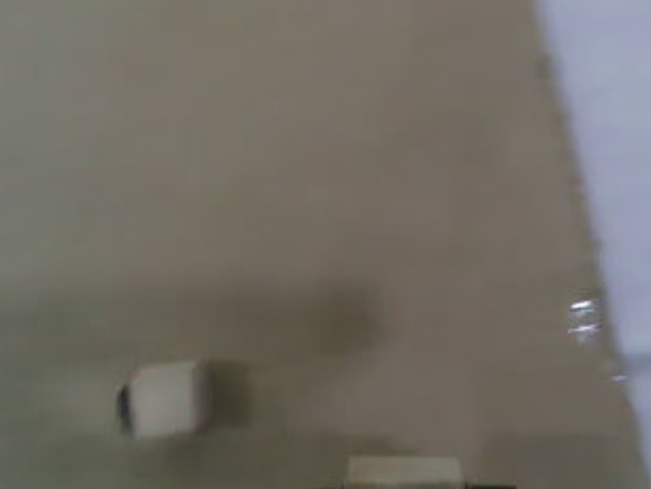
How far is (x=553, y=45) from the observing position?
0.324 metres

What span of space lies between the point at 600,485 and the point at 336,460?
89 millimetres

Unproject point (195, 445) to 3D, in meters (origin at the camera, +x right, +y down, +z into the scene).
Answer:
(-0.043, 0.067, 0.327)

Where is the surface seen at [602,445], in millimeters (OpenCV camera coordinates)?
(93, 67, 317)

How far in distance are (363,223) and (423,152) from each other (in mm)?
31

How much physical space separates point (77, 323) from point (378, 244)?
0.103 metres

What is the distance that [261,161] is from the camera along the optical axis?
1.076 feet

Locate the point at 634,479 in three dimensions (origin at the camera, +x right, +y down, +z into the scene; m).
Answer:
(0.104, 0.079, 0.316)

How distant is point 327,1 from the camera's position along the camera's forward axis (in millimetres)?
327

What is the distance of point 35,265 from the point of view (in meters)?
0.334

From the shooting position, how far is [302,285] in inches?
12.82

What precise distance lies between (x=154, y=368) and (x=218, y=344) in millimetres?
22

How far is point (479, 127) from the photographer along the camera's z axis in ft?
1.058

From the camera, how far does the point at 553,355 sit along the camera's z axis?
319mm

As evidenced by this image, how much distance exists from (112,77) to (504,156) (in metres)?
0.135

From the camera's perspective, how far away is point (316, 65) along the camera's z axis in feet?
1.073

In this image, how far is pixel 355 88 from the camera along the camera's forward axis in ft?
1.069

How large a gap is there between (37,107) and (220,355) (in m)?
0.104
